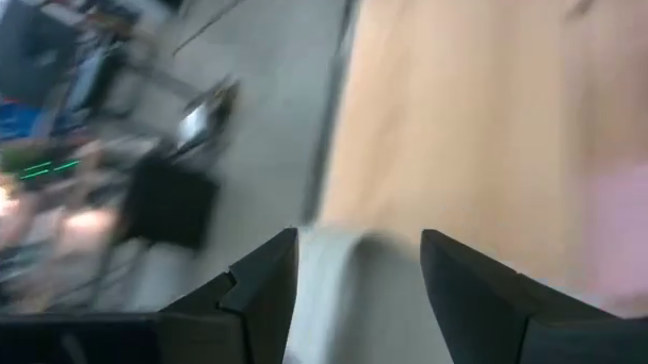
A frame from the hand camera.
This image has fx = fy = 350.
Question: Check if point (256, 209) is closer to camera than point (517, 122).
[1] No
[2] Yes
Answer: 1

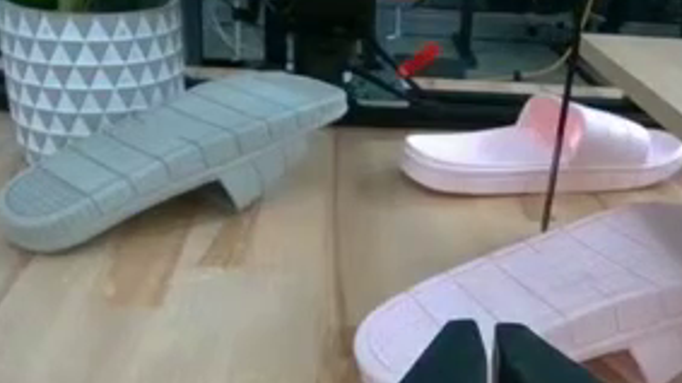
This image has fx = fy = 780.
Question: Check if point (483, 234) is closer to camera than point (647, 104).
[1] Yes
[2] No
Answer: 2

